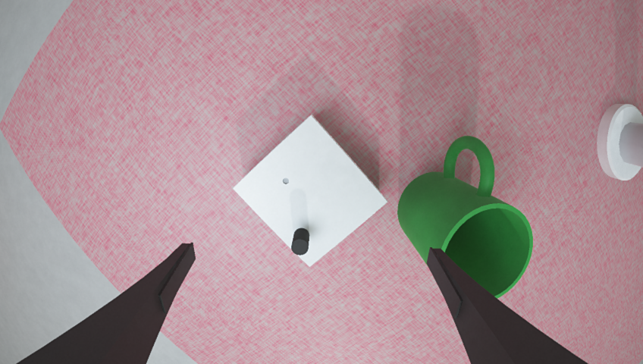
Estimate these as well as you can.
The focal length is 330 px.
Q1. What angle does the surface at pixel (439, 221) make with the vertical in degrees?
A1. 0 deg

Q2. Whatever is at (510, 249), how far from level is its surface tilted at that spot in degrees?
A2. 90 deg

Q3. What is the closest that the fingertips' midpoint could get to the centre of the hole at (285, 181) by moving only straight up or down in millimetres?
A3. 24 mm

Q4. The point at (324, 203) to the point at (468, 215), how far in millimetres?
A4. 110 mm

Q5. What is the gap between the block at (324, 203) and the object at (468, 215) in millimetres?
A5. 21 mm

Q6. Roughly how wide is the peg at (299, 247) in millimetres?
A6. 13 mm

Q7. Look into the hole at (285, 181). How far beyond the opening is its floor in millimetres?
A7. 3 mm

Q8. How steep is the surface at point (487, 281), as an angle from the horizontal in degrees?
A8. 90 deg

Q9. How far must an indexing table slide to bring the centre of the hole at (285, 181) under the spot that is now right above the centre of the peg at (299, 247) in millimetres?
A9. 45 mm

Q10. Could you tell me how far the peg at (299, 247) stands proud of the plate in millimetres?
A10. 24 mm

